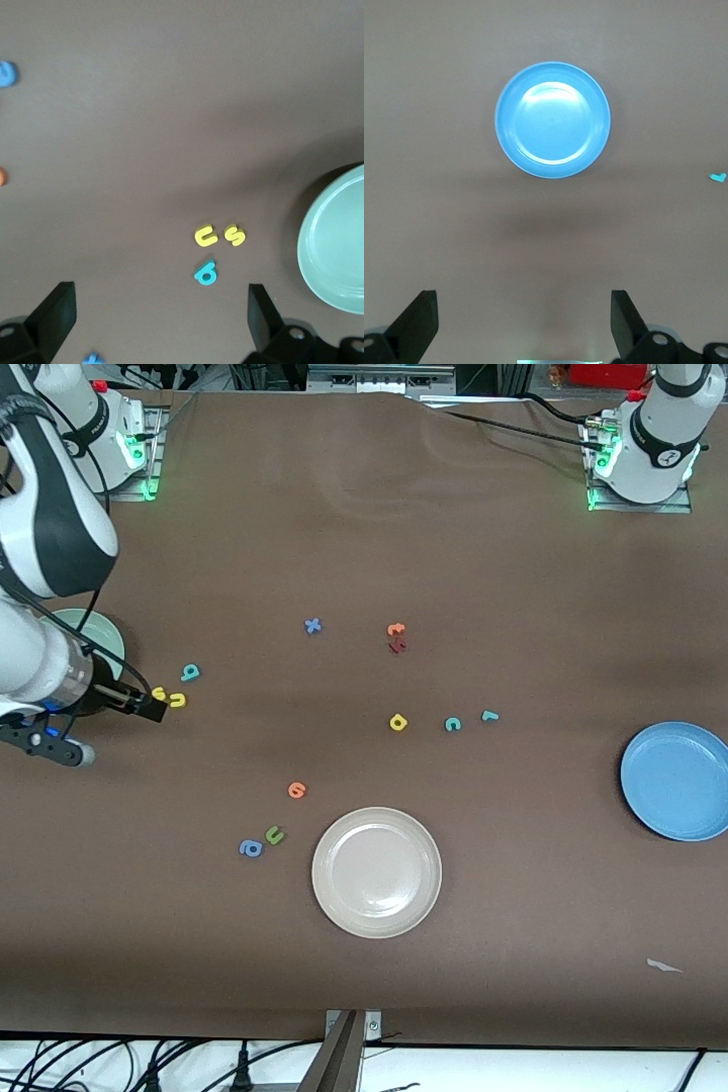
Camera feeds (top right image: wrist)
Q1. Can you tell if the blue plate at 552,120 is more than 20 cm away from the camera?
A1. Yes

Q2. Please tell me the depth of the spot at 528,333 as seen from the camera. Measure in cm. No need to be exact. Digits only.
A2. 63

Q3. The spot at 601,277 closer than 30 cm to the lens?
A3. No

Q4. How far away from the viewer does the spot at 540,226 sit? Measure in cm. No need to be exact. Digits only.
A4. 57

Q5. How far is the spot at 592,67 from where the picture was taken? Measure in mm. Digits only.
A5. 505

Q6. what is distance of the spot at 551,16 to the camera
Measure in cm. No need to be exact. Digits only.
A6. 49

